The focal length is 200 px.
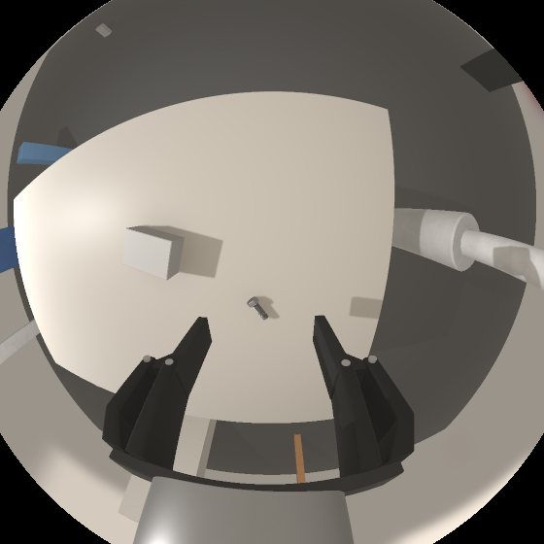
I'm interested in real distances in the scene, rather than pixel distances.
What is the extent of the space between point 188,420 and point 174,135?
202.9 centimetres

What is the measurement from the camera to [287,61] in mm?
773

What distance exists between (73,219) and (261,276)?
326 mm

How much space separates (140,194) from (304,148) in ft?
0.66

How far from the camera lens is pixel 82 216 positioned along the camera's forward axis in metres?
0.19

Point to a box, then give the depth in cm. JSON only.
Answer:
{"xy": [153, 252], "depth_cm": 18.1}

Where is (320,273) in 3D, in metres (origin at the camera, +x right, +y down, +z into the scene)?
(0.055, 0.002, 0.220)

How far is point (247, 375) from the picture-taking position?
267 mm

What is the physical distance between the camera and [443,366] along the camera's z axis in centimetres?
155.5

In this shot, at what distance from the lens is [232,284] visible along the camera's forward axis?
8.83 inches

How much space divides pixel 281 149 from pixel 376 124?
0.13m

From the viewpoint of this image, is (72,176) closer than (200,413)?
Yes

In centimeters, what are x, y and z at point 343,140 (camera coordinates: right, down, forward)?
(8.0, -14.7, 17.5)

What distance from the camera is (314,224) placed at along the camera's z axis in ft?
0.67

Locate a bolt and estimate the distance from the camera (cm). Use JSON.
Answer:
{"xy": [257, 307], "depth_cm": 22.2}

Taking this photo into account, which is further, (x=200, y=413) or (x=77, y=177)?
(x=200, y=413)

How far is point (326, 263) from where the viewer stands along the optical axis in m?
0.22

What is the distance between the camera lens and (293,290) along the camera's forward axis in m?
0.23
